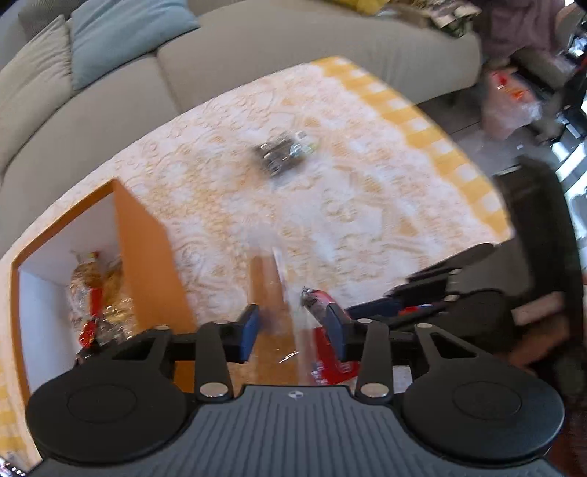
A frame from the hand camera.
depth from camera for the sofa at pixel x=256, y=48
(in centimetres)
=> 50.8 centimetres
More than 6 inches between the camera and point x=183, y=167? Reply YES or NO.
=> YES
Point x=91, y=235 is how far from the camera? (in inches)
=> 10.5 inches
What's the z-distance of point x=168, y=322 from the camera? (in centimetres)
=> 20.7 centimetres
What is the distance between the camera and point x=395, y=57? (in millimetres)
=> 572 millimetres
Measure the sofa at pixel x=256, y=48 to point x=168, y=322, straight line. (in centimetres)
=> 60.0 centimetres
